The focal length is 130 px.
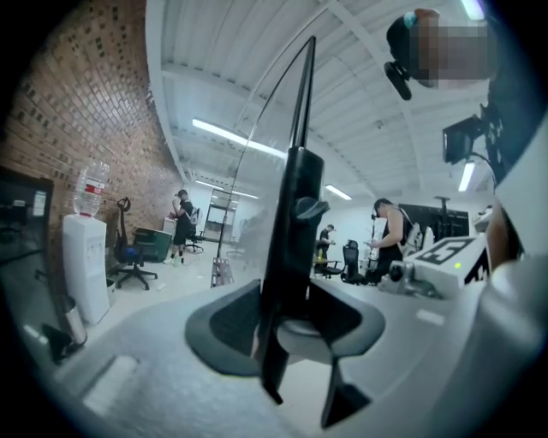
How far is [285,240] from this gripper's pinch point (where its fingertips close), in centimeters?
4.4

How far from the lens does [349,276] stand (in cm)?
184.2

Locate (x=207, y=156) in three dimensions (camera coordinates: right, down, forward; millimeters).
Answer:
(-1825, -1635, 2978)

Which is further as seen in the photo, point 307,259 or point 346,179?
point 346,179

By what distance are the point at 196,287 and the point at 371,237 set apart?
387.6 centimetres

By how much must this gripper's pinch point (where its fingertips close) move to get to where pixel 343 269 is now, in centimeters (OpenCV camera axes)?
(116.3, 86.1, 190.7)

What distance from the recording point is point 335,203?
405.8 centimetres

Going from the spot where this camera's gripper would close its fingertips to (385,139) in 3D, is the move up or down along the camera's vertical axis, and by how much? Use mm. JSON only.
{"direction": "up", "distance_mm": 1272}

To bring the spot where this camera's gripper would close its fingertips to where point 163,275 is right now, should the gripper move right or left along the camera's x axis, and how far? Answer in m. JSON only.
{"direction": "left", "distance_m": 1.708}

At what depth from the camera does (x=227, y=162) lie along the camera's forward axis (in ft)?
10.593

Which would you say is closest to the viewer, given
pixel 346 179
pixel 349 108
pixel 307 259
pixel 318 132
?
pixel 307 259

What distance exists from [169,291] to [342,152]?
11.215ft

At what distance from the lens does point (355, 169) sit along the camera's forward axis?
96.75 inches

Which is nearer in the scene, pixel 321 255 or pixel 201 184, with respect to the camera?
pixel 321 255

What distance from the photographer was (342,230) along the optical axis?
142.20 inches

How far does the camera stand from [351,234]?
11.022ft

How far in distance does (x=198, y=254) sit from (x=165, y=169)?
226.7 cm

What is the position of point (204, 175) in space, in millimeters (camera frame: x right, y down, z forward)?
(-2428, -1411, 3872)

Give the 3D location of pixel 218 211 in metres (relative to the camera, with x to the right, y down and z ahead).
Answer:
(-1.980, -0.208, 4.176)

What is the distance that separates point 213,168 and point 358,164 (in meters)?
3.829

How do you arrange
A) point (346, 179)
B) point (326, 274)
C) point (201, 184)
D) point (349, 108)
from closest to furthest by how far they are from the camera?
point (349, 108)
point (326, 274)
point (346, 179)
point (201, 184)

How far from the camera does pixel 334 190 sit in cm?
294.9

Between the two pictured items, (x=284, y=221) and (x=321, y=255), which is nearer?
(x=284, y=221)

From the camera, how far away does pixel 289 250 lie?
87 mm

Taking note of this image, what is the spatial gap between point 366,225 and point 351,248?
1747 millimetres

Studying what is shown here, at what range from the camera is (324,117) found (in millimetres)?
1471

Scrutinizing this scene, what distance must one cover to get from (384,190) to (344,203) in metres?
1.258
